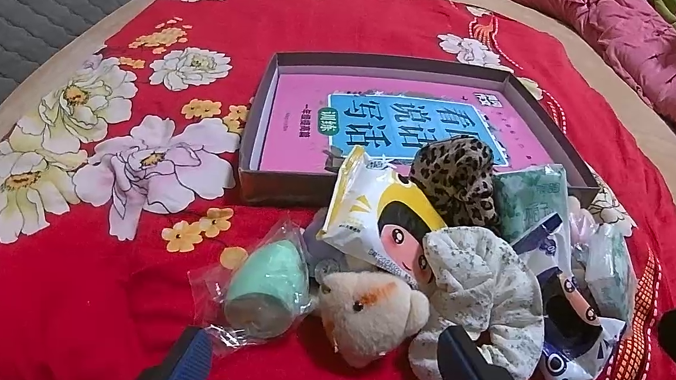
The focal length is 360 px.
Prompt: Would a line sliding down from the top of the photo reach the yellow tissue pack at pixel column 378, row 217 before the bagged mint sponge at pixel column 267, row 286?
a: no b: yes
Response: b

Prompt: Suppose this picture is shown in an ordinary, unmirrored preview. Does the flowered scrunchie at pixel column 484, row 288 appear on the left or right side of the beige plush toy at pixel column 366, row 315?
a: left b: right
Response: b

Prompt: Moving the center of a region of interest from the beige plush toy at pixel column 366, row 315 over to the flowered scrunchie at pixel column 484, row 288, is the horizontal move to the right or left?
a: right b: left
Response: a

